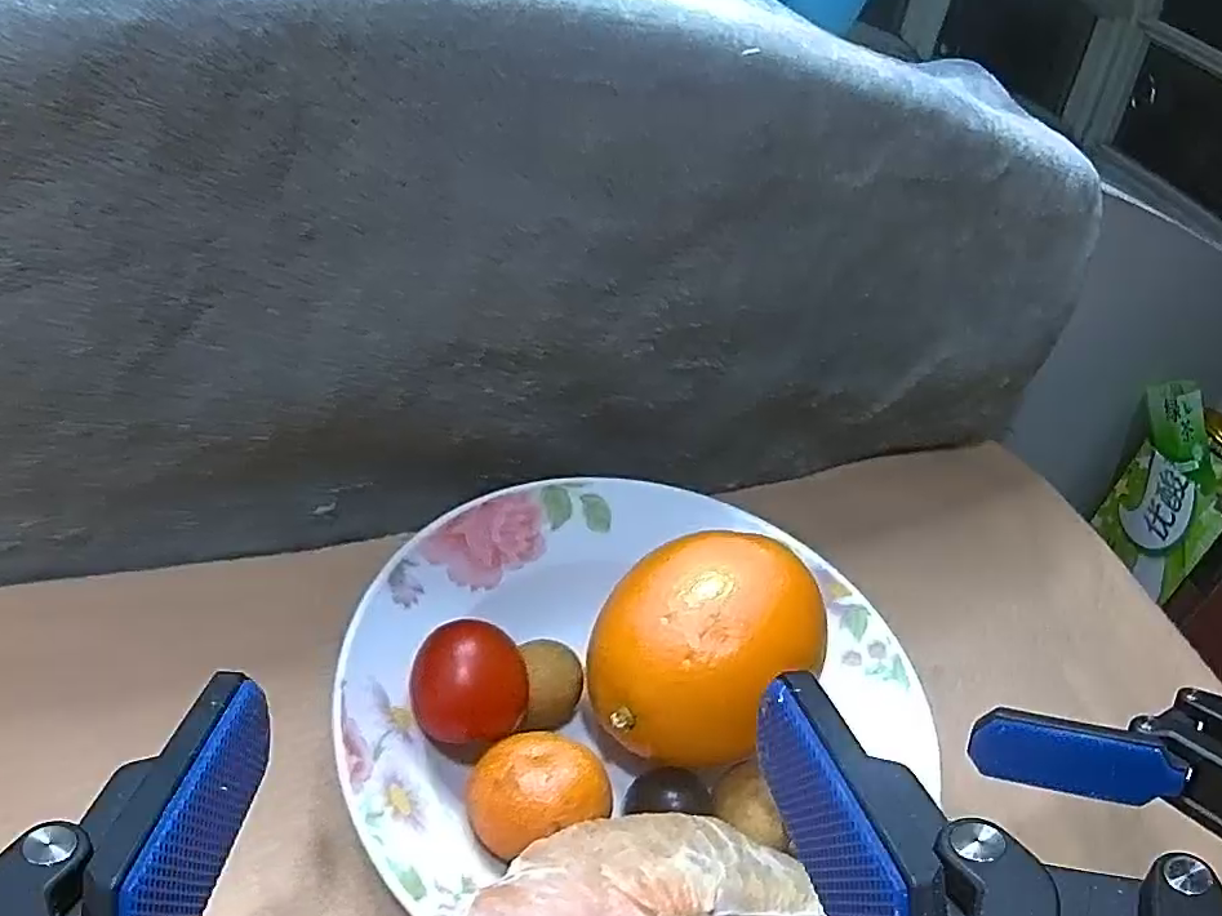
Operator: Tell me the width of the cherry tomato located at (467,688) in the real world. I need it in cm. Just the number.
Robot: 3.1
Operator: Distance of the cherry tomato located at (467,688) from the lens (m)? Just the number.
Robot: 0.196
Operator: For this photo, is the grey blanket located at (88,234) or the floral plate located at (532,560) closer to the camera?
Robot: grey blanket
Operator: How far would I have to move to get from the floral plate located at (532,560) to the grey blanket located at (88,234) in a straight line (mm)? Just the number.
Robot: 166
